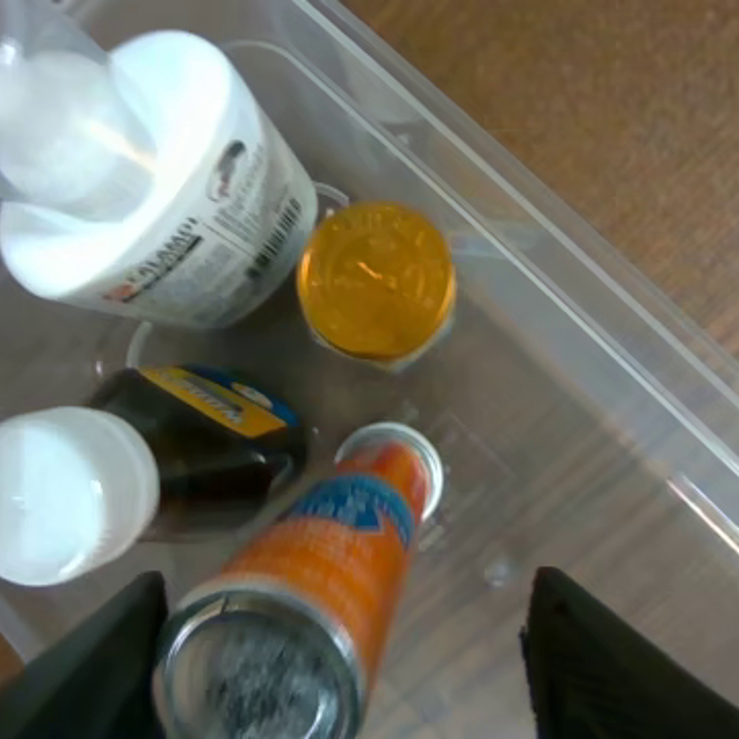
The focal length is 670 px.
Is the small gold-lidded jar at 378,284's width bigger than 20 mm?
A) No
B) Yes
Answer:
B) Yes
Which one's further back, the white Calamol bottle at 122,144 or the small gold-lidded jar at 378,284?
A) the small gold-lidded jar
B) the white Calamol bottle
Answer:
A) the small gold-lidded jar
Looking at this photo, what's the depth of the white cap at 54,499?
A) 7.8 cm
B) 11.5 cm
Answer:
B) 11.5 cm
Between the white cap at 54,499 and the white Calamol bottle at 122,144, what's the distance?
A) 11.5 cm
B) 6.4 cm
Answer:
B) 6.4 cm
